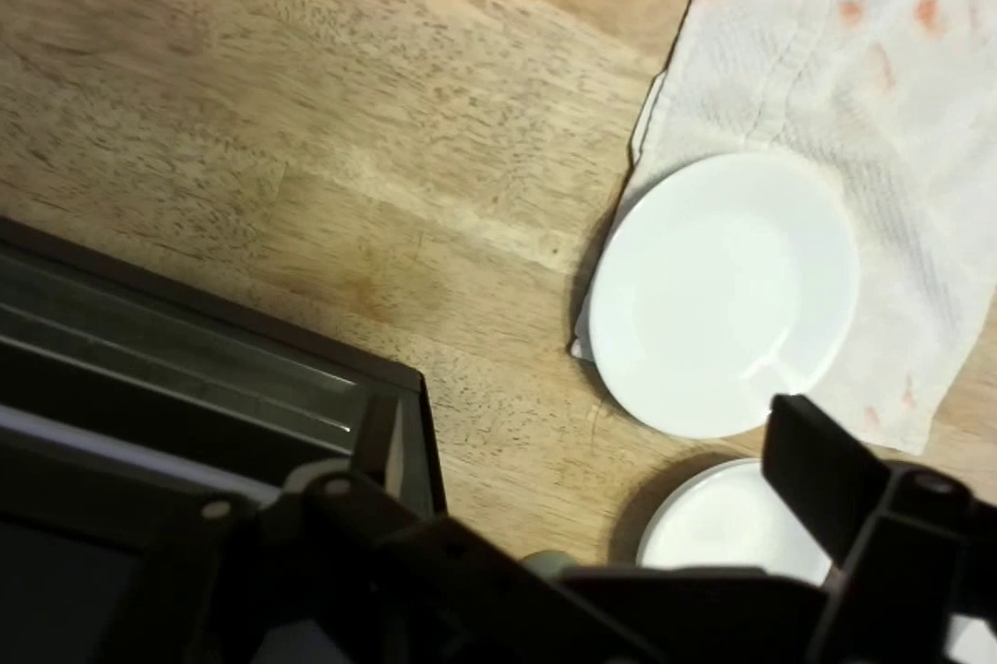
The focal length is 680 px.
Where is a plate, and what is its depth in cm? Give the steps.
Location: (723, 296)
Edge pixels: (604, 381), (841, 206)
Apparent size = √((841 - 604)² + (381 - 206)²) = 295 px
Physical size ≈ 17.9 cm
Distance from the camera = focal length · physical size / apparent size = 680 · 17.9 / 295 = 41.3 cm
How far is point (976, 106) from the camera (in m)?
0.410
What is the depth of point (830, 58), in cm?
38.6
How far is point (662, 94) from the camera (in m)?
0.377
